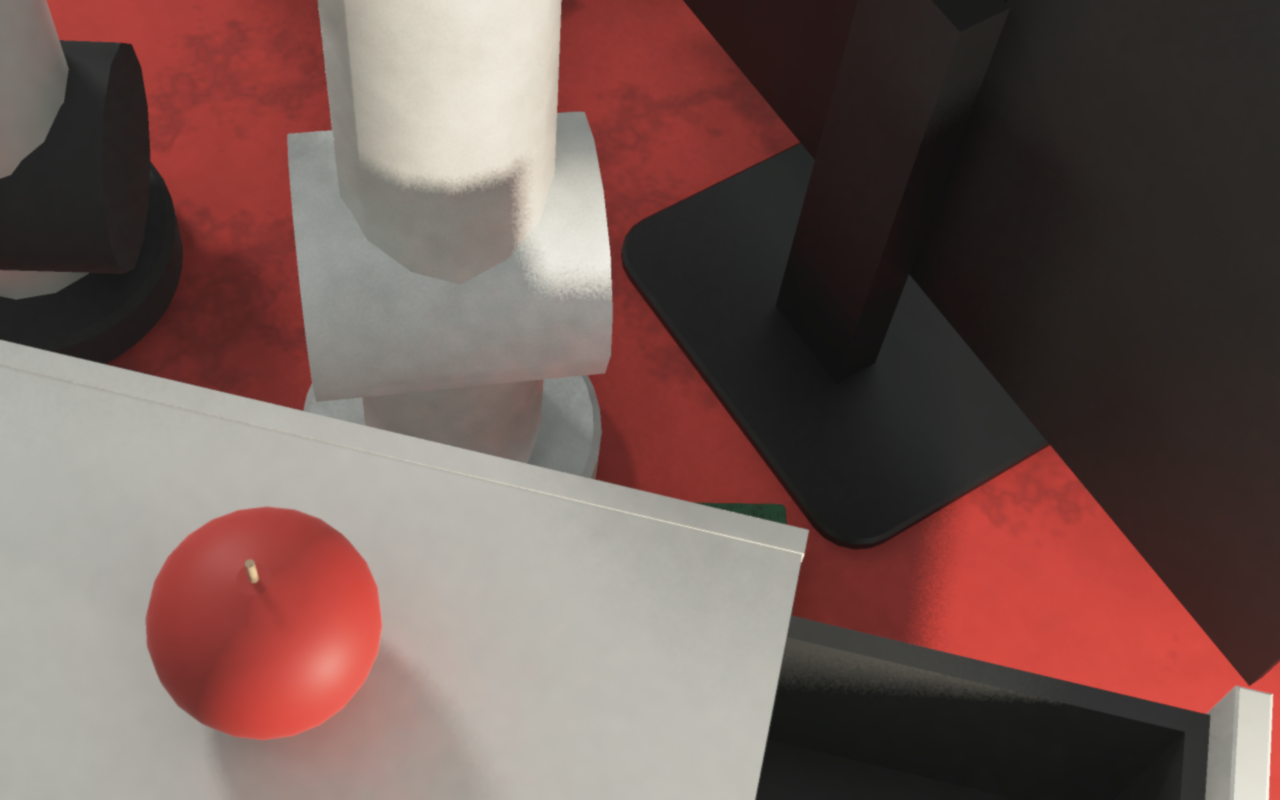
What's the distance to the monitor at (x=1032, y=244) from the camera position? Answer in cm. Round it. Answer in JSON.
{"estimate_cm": 75}
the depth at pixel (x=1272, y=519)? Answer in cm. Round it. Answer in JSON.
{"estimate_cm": 70}
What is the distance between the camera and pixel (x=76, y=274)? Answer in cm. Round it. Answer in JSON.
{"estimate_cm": 88}
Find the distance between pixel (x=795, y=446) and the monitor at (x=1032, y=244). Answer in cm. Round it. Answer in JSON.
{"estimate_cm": 19}
